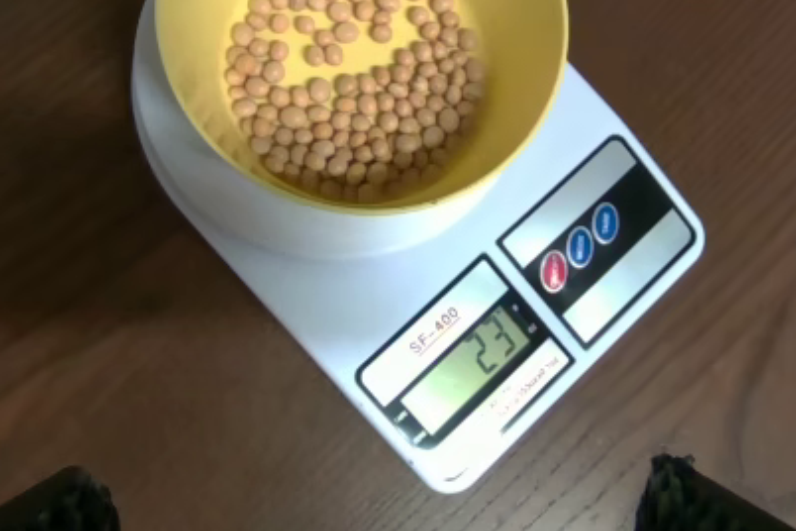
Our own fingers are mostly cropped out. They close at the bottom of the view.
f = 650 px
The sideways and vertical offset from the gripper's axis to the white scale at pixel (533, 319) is 5.9 cm to the right and 5.0 cm down.
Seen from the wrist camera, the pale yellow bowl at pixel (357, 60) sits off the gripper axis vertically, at 4.1 cm up.
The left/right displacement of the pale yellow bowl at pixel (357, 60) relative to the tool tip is 0.7 cm to the left.
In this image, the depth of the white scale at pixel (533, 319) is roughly 24.6 cm.
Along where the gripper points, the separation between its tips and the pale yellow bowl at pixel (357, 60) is 17.0 cm.
